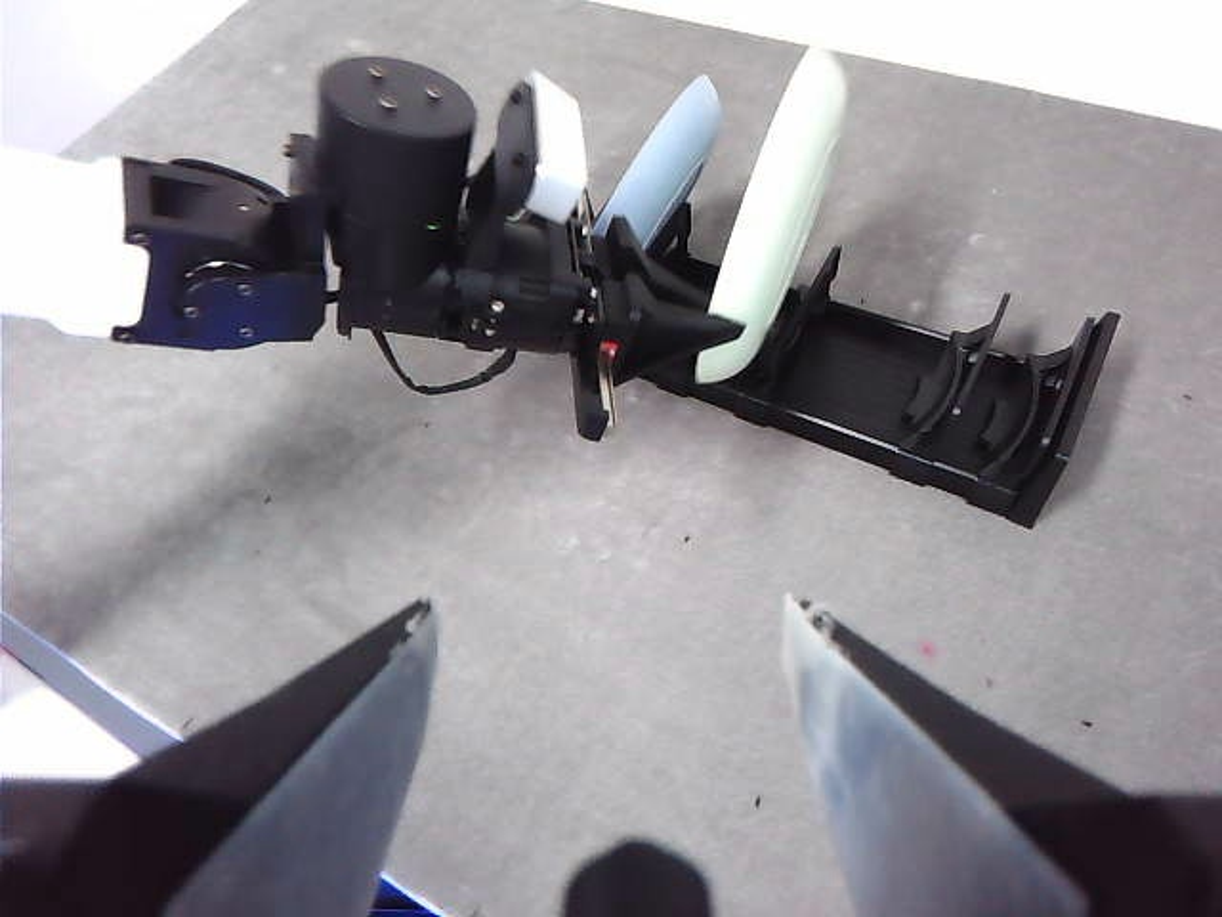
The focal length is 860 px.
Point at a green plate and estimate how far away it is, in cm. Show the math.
Location: (781, 193)
Endpoints: (722, 379), (830, 54)
Size in the image = sqrt((830 - 722)**2 + (379 - 54)**2) = 342 px
Actual size ~ 17.7 cm
Depth = focal length * actual size / size in the image = 860 * 17.7 / 342 = 44.5 cm
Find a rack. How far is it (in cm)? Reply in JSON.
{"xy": [915, 411], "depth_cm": 57.2}
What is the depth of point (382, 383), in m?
0.659
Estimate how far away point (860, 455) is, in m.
0.577
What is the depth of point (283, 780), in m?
0.080
